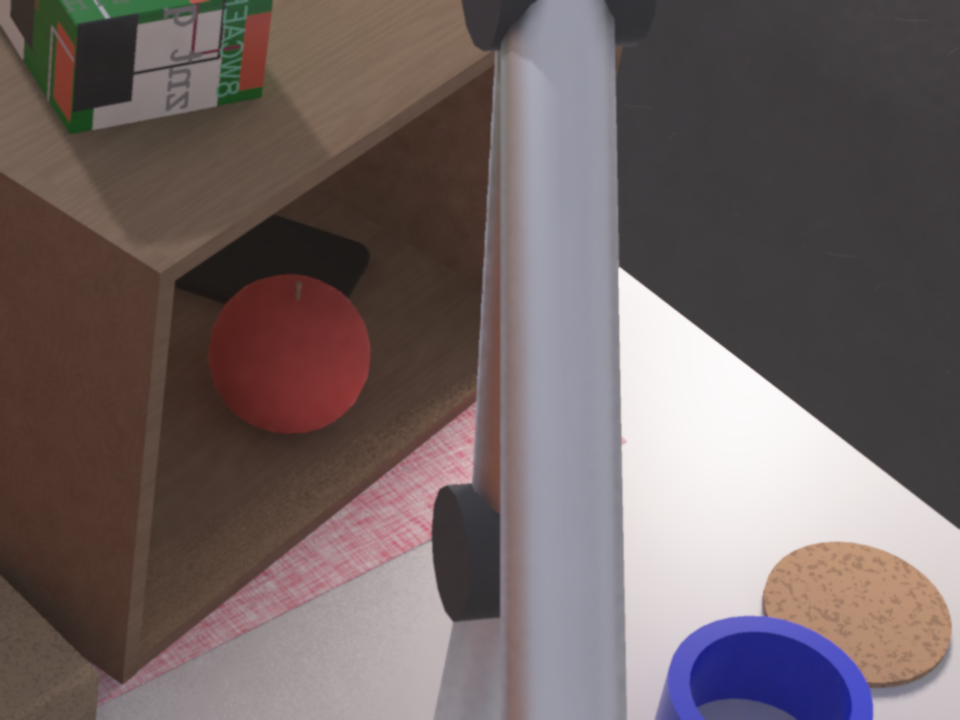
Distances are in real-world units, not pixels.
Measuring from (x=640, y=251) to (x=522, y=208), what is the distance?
37.61 inches

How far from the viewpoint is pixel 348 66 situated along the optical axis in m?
1.292

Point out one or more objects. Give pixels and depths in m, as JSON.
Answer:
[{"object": "coaster", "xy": [863, 608], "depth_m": 1.436}]

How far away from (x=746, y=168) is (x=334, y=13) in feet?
1.964

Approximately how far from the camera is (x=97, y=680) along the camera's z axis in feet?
4.249

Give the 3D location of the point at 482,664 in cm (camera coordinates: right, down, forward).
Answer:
(0.1, 12.6, 119.7)

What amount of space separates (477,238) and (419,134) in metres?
0.064

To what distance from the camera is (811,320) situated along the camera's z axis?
1879 mm

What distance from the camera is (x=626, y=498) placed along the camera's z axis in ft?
4.843

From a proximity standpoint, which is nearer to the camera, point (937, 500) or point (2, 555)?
point (2, 555)

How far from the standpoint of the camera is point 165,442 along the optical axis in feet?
4.734

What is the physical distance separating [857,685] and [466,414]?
10.89 inches

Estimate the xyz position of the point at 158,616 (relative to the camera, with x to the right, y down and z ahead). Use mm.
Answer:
(-151, 121, 1356)

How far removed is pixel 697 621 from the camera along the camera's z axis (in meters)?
1.419

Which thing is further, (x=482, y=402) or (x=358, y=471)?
(x=358, y=471)

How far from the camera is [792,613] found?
1426 mm

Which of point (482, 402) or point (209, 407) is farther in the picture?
point (209, 407)

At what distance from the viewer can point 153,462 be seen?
124.7cm
